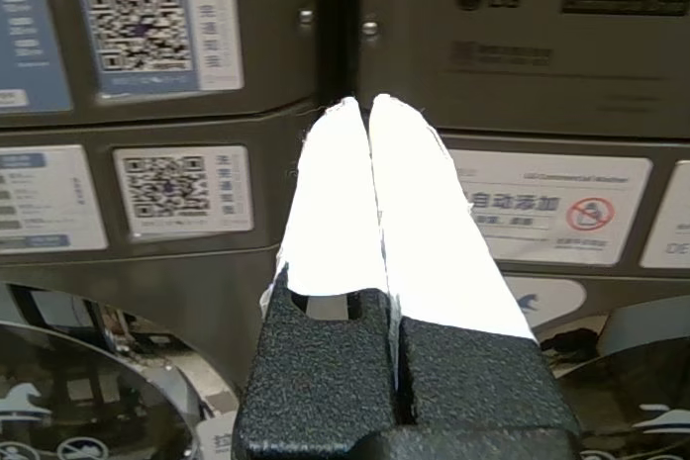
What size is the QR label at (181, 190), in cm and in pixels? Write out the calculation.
Actual size ≈ 9.9 cm
Opposite edges: (122, 193), (249, 187)
Size in the image = √((249 − 122)² + (193 − 187)²) = 127 px
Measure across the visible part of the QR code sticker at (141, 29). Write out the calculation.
Actual size ≈ 6.4 cm
Opposite edges: (91, 31), (187, 28)
Size in the image = √((187 − 91)² + (31 − 28)²) = 96 px
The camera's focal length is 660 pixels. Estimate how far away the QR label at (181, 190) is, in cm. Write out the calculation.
Depth = focal length × actual size / size in the image = 660 × 9.9 / 127 = 51.4 cm
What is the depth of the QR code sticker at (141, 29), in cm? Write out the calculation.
Depth = focal length × actual size / size in the image = 660 × 6.4 / 96 = 44.0 cm
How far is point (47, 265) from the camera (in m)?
0.547
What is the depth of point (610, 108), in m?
0.441
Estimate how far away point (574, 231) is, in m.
0.505
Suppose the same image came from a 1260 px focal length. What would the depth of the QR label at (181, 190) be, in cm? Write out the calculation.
Depth = focal length × actual size / size in the image = 1260 × 9.9 / 127 = 98.2 cm
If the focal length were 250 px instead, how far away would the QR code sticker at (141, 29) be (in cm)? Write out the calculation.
Depth = focal length × actual size / size in the image = 250 × 6.4 / 96 = 16.7 cm
